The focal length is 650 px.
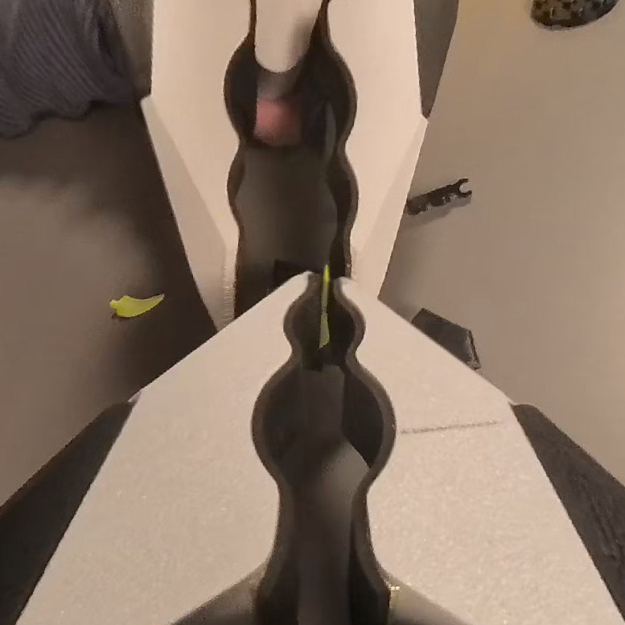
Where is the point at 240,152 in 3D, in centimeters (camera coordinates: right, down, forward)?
(-1.8, -4.0, 16.5)

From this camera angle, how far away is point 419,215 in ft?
0.721

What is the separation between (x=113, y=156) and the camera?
0.322m

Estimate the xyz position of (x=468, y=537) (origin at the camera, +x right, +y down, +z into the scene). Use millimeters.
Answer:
(18, 26, 74)

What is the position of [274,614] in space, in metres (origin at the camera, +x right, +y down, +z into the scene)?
(-0.004, 0.034, 0.072)

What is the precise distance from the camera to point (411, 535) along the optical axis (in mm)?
74

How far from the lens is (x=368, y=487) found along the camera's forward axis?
0.081 metres

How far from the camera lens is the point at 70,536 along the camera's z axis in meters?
0.075

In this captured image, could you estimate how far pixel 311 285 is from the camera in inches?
5.00

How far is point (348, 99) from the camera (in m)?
0.172

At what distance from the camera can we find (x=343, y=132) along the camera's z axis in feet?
0.551

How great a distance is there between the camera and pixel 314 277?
13.9cm
